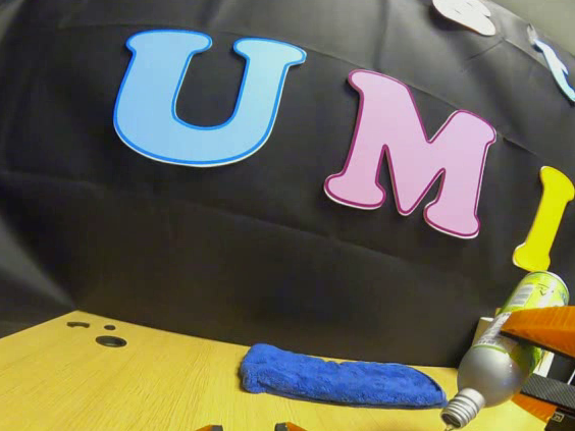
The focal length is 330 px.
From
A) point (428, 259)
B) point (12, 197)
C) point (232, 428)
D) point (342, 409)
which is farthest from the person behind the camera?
point (428, 259)

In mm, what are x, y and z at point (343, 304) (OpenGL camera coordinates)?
(114, -198, -637)

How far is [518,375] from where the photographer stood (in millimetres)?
187

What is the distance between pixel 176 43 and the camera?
1.818 ft

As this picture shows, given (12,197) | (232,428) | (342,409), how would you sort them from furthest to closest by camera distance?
1. (12,197)
2. (342,409)
3. (232,428)

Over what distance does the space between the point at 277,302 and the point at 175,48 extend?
24.26 inches

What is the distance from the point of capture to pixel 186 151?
22.29 inches

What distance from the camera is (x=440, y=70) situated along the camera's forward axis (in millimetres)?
671

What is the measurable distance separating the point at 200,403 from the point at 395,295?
0.47 metres

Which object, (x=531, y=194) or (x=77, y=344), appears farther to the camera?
(x=531, y=194)

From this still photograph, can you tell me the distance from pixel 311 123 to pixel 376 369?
1.776 feet

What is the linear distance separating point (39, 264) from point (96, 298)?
0.15 metres

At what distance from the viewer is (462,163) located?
661 mm

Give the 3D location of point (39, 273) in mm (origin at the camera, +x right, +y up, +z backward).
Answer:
(-506, -108, -527)

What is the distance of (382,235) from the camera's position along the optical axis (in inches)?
25.28

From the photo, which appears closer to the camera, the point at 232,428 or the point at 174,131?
the point at 232,428

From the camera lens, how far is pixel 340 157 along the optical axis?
0.62 metres

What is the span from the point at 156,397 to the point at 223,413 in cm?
8.4

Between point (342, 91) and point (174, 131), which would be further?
point (342, 91)

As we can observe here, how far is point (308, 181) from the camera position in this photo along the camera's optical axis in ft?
2.02

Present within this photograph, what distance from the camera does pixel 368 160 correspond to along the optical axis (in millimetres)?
629

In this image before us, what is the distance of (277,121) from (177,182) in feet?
0.74

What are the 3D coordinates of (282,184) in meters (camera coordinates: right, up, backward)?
(-0.008, 0.065, -0.608)
